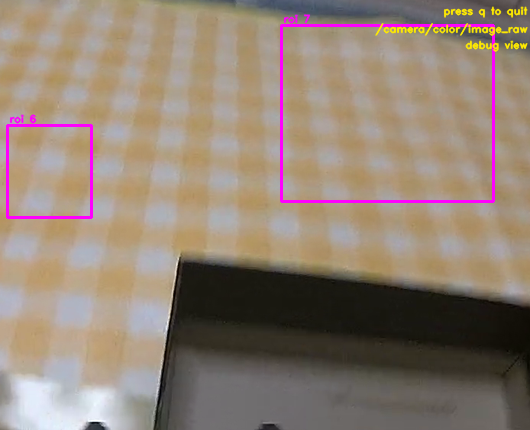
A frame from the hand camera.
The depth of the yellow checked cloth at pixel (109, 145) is 395 mm.
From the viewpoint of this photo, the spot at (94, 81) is 445 mm away.
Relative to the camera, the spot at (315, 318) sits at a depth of 287 mm.
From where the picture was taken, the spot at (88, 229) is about 336 mm away.
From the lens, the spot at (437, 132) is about 476 mm away.
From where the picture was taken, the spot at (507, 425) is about 291 mm away.
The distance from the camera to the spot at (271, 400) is 273 mm.
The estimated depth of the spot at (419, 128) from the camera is 473 mm.
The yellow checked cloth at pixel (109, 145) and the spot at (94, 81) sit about 83 mm from each other.
